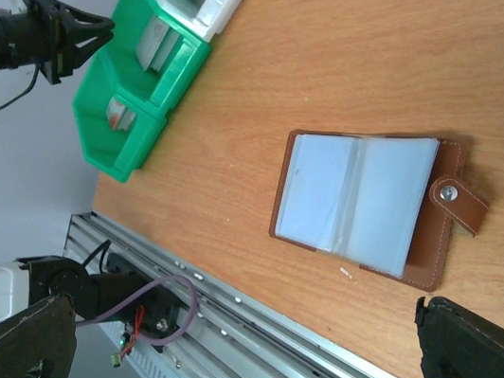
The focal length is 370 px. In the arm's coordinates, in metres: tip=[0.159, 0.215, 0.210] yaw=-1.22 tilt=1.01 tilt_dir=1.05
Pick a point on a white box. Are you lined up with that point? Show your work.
White box: pixel (206, 16)
Where the gripper would land if lowered straight down: (478, 295)
Offset right in the picture ≈ -0.221 m
Offset up in the picture ≈ 0.304 m
Picture right, in the arm's axes = (cos(yaw), sin(yaw)) = (cos(-1.22), sin(-1.22)) = (0.344, -0.939)
Picture up, in the arm's axes = (-sin(yaw), cos(yaw)) = (0.939, 0.344)
Move = offset right × picture right + offset up × picture up = -0.221 × (0.344, -0.939) + 0.304 × (0.939, 0.344) = (0.209, 0.312) m
New position = tip + move = (0.159, 0.215) + (0.209, 0.312) = (0.368, 0.527) m
Distance to move = √(0.209² + 0.312²) = 0.376 m
Lined up (within 0.02 m)? 0.376 ≥ 0.02, so no
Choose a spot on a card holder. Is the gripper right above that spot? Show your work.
Card holder: pixel (465, 207)
Where the gripper would land if lowered straight down: (478, 295)
Offset right in the picture ≈ 0.005 m (measured in the arm's xy plane; from this camera angle, the point appears left of the landing spot)
Offset up in the picture ≈ 0.052 m
Picture right, in the arm's axes = (cos(yaw), sin(yaw)) = (cos(-1.22), sin(-1.22)) = (0.344, -0.939)
Picture up, in the arm's axes = (-sin(yaw), cos(yaw)) = (0.939, 0.344)
Move = offset right × picture right + offset up × picture up = 0.005 × (0.344, -0.939) + 0.052 × (0.939, 0.344) = (0.051, 0.013) m
New position = tip + move = (0.159, 0.215) + (0.051, 0.013) = (0.210, 0.228) m
Distance to move = √(0.051² + 0.013²) = 0.053 m
Lined up (within 0.02 m)? 0.053 ≥ 0.02, so no
